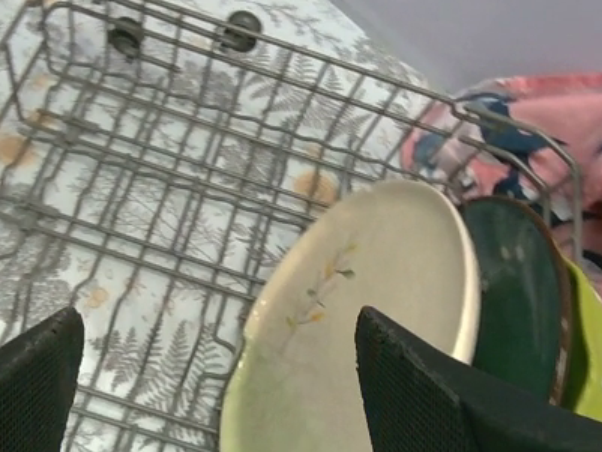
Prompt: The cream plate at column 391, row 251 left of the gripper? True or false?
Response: False

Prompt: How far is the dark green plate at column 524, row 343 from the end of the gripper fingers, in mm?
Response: 172 mm

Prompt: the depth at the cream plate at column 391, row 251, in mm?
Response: 330 mm

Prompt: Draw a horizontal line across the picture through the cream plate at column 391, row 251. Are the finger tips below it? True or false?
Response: True

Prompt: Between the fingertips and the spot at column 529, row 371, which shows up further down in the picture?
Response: The spot at column 529, row 371

